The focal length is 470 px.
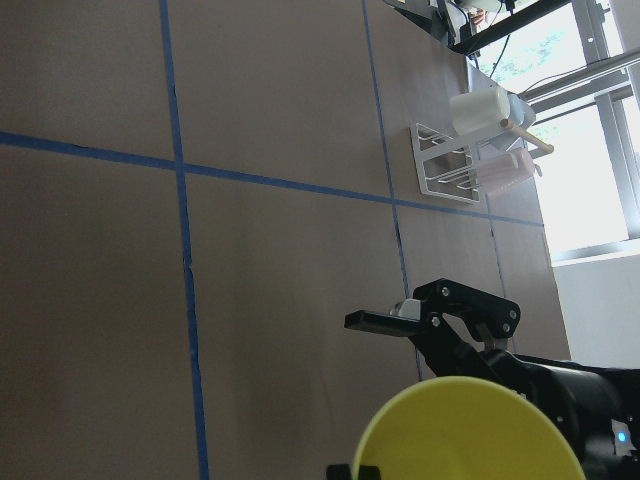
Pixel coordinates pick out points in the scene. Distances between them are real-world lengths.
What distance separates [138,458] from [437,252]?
1.984ft

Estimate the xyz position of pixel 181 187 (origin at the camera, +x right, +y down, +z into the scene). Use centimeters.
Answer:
(-14.0, -5.6, 46.9)

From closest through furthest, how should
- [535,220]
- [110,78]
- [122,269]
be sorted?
[122,269] → [110,78] → [535,220]

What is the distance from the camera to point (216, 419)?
0.447m

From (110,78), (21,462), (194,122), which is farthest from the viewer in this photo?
(194,122)

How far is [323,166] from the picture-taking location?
647 millimetres

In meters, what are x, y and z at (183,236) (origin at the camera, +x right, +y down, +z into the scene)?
(-0.135, -0.006, 0.460)

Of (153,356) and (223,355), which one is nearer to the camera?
(153,356)

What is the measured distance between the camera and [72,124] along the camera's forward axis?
0.400m

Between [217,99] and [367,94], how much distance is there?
32.2 cm

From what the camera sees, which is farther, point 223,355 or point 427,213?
point 427,213

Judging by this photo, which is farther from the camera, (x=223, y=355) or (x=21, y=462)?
(x=223, y=355)

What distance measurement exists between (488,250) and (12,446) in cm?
91.7

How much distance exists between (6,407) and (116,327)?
9.5 cm

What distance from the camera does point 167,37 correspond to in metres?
0.493

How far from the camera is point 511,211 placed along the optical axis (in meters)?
1.179

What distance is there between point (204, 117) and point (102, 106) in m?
0.112

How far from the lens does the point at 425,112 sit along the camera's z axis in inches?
36.25

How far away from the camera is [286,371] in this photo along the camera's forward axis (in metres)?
0.524

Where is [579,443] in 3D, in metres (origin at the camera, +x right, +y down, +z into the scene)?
(0.127, 0.098, 0.227)

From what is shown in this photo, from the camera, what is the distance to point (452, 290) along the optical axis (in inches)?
9.84

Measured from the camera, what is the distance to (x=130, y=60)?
0.455 meters

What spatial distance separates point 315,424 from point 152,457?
7.97 inches
